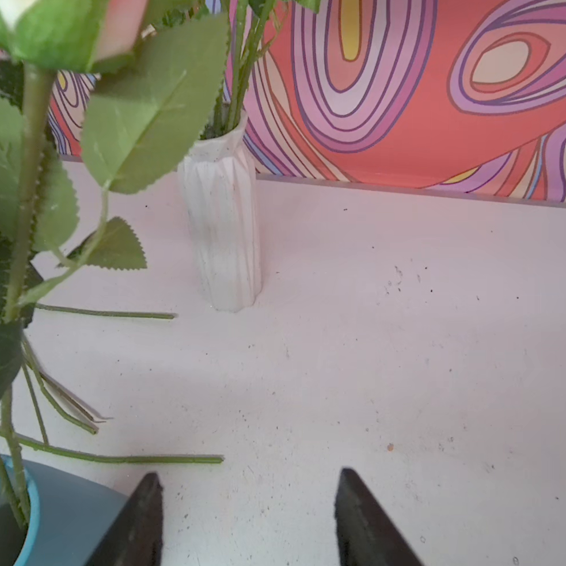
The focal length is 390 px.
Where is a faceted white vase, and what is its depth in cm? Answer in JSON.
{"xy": [216, 172], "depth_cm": 37.0}
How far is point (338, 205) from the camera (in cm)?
62.7
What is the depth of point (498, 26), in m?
0.48
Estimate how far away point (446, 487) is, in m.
0.38
